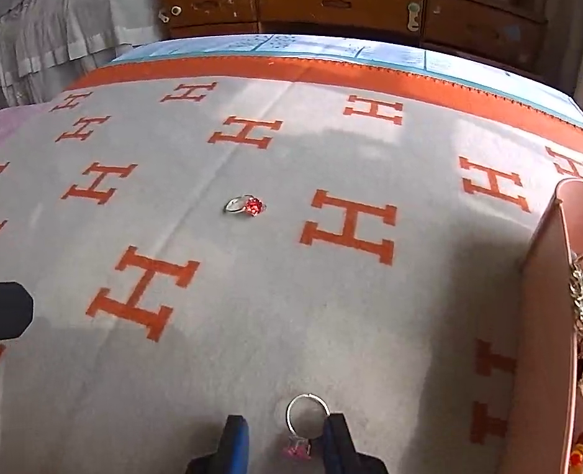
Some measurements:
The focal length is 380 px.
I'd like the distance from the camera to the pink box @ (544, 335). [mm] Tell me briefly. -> About 112 millimetres from the camera.
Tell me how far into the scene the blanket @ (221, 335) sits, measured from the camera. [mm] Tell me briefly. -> That's 148 millimetres.
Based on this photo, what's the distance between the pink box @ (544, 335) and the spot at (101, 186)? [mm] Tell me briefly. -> Looks like 261 millimetres.
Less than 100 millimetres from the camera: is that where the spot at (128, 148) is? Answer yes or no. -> No
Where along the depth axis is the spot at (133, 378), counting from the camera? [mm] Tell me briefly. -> I'd say 134 millimetres.
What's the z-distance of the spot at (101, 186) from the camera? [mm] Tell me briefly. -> Estimated at 236 millimetres.
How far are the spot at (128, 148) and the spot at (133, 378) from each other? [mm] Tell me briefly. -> That's roughly 195 millimetres.
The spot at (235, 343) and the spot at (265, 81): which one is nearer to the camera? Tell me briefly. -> I'd say the spot at (235, 343).
